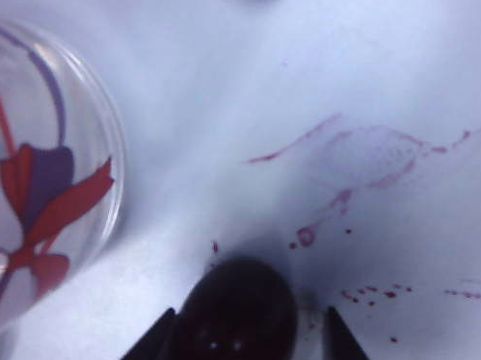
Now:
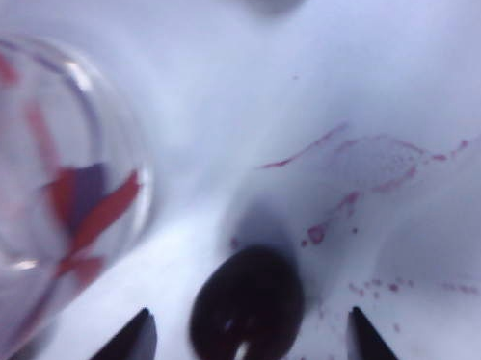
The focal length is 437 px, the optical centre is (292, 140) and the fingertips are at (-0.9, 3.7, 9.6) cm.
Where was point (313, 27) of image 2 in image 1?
[305, 8]
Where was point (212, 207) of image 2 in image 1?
[191, 208]
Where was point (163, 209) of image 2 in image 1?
[136, 210]
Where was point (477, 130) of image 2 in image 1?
[480, 121]
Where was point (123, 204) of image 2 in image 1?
[91, 199]
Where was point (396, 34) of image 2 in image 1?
[393, 17]
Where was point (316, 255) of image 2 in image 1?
[306, 260]
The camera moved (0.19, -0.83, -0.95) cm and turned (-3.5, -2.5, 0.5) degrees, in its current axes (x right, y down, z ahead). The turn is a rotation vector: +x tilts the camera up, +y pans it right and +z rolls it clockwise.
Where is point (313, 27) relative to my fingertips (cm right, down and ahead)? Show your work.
In image 1: (305, 8)
Lens distortion: small
Corrected for the turn = (305, 8) rotated by (3.5, 2.5, -0.5) degrees = (323, -22)
Parallax in y = -22 − 27 = -49 px
Pixels from centre = -22 − 140 = -162 px
Depth = (focal length × move down − pixels from centre × move ahead) / parallax = (437 × (-0.83) − (-162) × (-0.95)) / (-49) = (-362.71 − 153.9) / (-49) = -516.61 / (-49) = 10.5 cm
Right of the camera = (x − centre x) × depth / focal length = (313 − 292) × 10.5 / 437 = 0.5 cm
Down from the camera = (y − centre y) × depth / focal length = (27 − 140) × 10.5 / 437 = -2.7 cm
Offset = (right, down, depth) − fingertips = (0.5, -2.7, 10.5) − (-0.9, 3.7, 9.6) = (1.4, -6.4, 0.9) cm
Between the fingers? no
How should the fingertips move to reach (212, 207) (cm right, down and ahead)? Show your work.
In image 1: (191, 208)
Lens distortion: small
Corrected for the turn = (191, 208) rotated by (3.5, 2.5, -0.5) degrees = (212, 181)
Parallax in y = 181 − 207 = -26 px
Pixels from centre = 181 − 140 = 41 px
Depth = (focal length × move down − pixels from centre × move ahead) / parallax = (437 × (-0.83) − 41 × (-0.95)) / (-26) = (-362.71 − (-38.95)) / (-26) = -323.76 / (-26) = 12.5 cm
Right of the camera = (x − centre x) × depth / focal length = (212 − 292) × 12.5 / 437 = -2.3 cm
Down from the camera = (y − centre y) × depth / focal length = (207 − 140) × 12.5 / 437 = 1.9 cm
Offset = (right, down, depth) − fingertips = (-2.3, 1.9, 12.5) − (-0.9, 3.7, 9.6) = (-1.4, -1.8, 2.9) cm
Between the fingers? no
